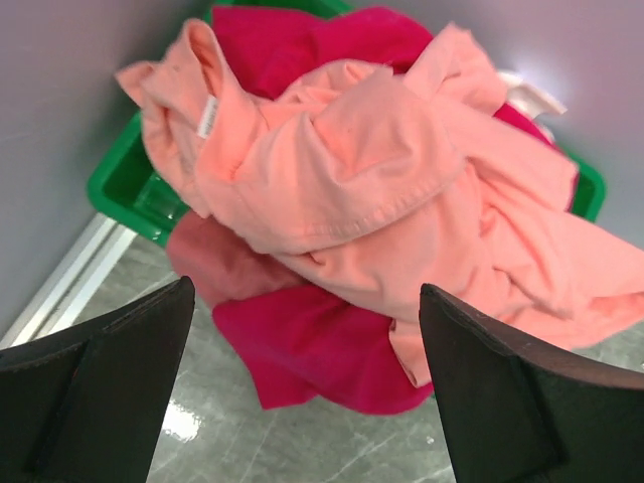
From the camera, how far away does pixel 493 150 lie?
0.770 ft

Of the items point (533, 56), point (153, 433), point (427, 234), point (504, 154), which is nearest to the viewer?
point (153, 433)

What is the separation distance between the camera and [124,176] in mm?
294

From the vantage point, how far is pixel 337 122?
0.20m

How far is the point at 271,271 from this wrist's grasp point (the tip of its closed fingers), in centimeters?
13.7

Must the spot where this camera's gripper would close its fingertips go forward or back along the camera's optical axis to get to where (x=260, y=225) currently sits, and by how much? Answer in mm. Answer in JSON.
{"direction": "forward", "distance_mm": 58}

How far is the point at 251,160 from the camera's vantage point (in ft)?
0.70

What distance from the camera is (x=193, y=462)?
328mm

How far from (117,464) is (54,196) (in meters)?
0.26

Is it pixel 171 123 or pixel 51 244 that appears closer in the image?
pixel 171 123

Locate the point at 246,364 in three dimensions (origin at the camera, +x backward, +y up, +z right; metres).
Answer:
(-0.331, -0.102, -0.063)

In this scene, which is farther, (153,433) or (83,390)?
(153,433)

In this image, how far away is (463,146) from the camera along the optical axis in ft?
0.75

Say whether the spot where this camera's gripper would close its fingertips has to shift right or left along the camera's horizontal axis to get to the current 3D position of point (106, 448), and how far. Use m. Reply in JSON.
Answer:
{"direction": "left", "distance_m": 0.044}

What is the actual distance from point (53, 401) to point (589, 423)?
0.294ft

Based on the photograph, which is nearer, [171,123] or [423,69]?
[423,69]

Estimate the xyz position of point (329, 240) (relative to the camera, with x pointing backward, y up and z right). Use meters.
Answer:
(-0.203, 0.002, 0.005)

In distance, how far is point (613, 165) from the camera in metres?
0.34

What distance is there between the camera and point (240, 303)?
11.44 inches

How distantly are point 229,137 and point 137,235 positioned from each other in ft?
0.56

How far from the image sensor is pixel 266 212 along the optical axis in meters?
0.20

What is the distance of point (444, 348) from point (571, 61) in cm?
26.8

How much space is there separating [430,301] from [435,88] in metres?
0.15

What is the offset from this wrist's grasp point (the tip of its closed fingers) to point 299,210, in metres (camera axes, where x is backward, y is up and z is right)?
(-0.054, 0.035, -0.005)

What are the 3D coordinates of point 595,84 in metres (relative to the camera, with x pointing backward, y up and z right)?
(-0.282, 0.116, 0.199)

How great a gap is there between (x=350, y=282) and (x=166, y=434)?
0.23 m

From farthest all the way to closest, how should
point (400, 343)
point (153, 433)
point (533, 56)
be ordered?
point (533, 56)
point (400, 343)
point (153, 433)
